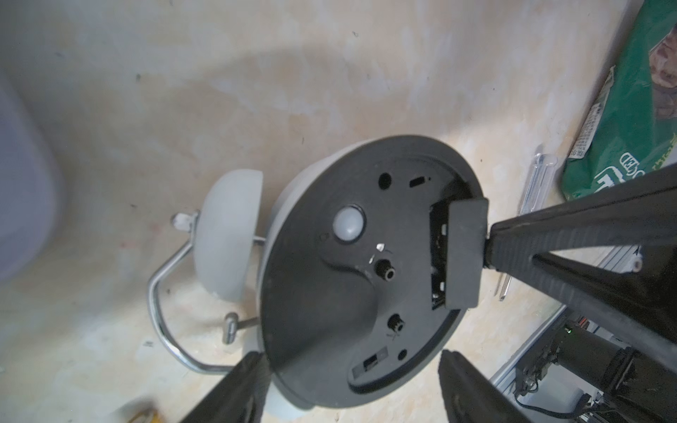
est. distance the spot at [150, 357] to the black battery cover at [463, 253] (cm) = 15.0
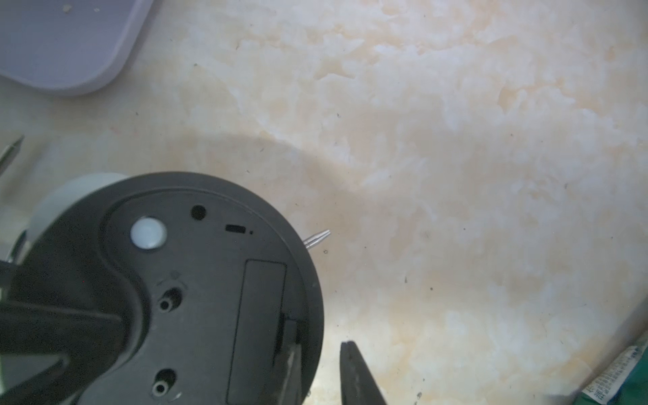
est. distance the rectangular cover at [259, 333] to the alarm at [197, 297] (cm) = 2.7
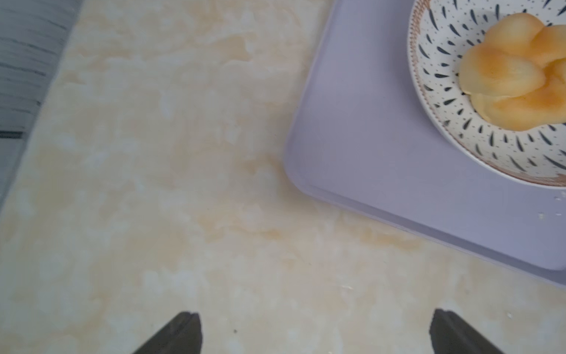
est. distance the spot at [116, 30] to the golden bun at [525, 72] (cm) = 33.7
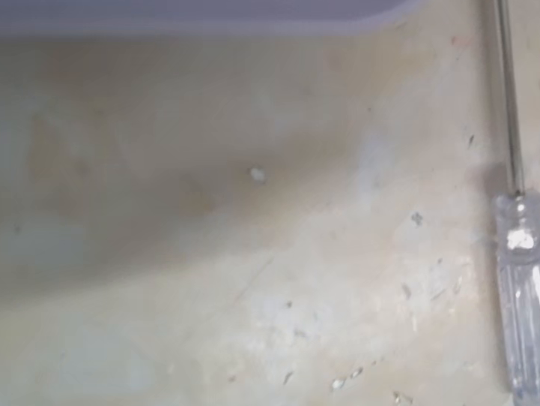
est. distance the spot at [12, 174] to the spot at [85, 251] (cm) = 2.1
